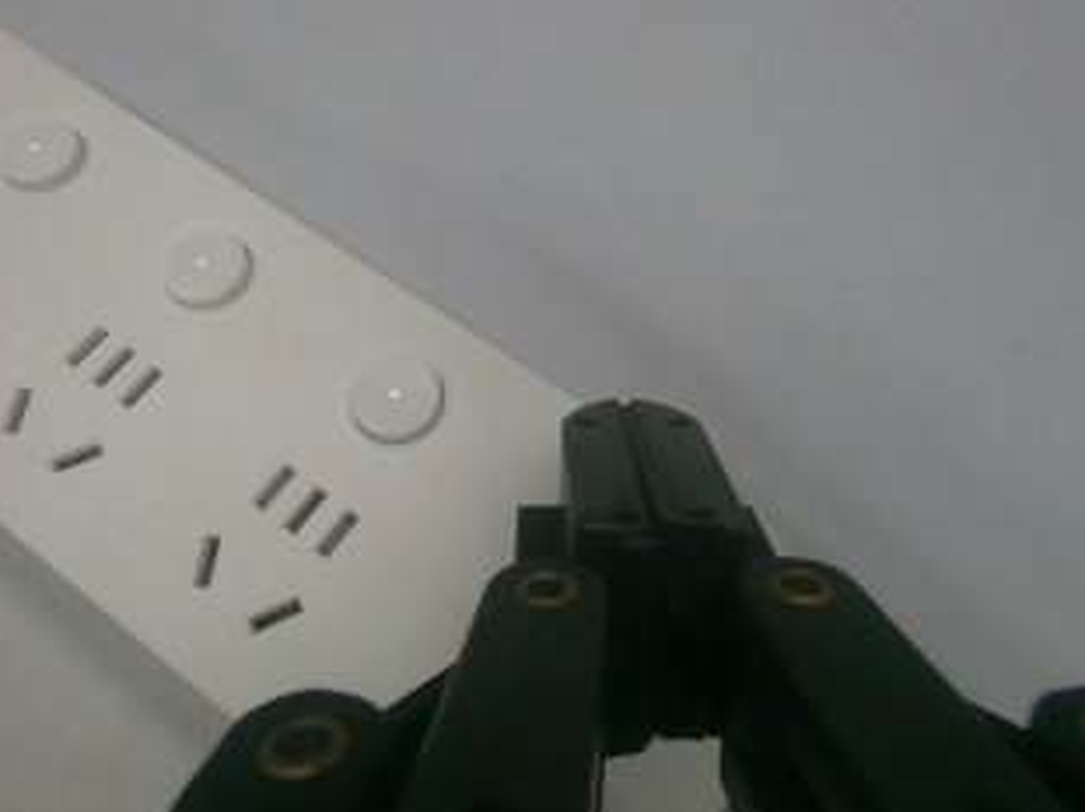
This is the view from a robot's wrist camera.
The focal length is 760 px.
Question: In mm, what is the displacement from the camera's optical center to the power strip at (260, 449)? Use the axes x forward, y right, z down.
Answer: (118, -44, 5)

Question: Find the round button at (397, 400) in the camera frame (x forward, y right, z down) and report its coordinates in mm.
Answer: (120, -23, -2)

